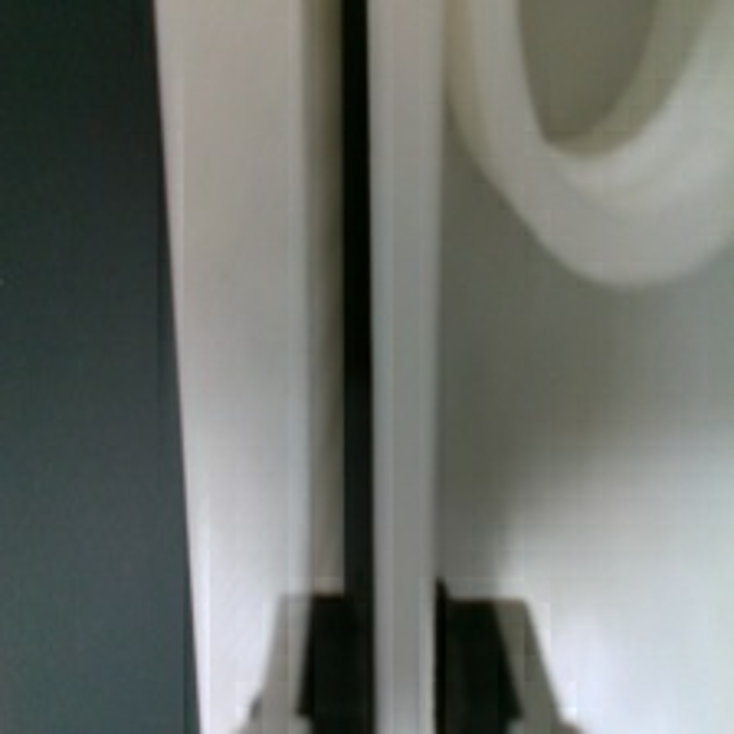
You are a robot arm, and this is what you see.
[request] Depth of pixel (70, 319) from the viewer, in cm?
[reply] 11.3
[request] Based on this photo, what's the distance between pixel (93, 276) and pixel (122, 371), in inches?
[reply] 0.5
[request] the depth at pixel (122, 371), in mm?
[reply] 114
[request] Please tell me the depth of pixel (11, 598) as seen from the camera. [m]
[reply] 0.129
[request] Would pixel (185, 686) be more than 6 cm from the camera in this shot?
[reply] Yes.
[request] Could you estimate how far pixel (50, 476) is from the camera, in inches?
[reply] 4.8
